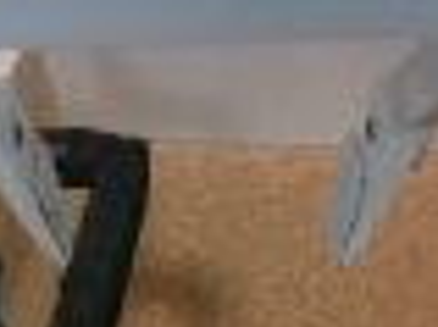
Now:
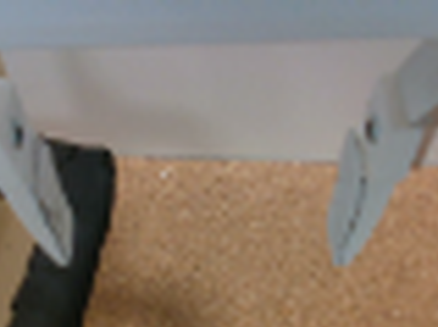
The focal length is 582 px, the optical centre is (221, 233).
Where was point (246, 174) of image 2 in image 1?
[267, 160]
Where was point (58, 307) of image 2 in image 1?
[99, 290]
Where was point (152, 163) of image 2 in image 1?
[178, 148]
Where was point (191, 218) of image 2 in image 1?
[214, 203]
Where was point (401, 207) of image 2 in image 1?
[418, 194]
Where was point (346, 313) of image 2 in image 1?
[362, 295]
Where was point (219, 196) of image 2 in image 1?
[241, 180]
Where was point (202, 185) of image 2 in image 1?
[224, 171]
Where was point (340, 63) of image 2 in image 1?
[361, 54]
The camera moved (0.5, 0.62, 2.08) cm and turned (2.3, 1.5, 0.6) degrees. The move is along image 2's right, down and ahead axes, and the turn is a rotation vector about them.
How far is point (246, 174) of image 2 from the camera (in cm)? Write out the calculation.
Same point in image 1: (267, 160)
Lens distortion: small
Without the rotation = (267, 160) rotated by (-2.3, -1.5, -0.6) degrees = (251, 183)
Disparity in y = 183 - 174 = 9 px, too small to triangulate
Depth ≈ 50.4 cm
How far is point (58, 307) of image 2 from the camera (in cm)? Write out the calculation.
Same point in image 1: (99, 290)
Lens distortion: small
Without the rotation = (99, 290) rotated by (-2.3, -1.5, -0.6) degrees = (83, 315)
Disparity in x = 83 - 58 = 25 px
Pixels from centre = 83 - 221 = -138 px
Depth = (focal length * move right - pixels from centre * move ahead) / disparity = (582 * 0.5 - (-138) * 2.08) / 25 = (291 - (-287.04)) / 25 = 578.04 / 25 = 23.1 cm
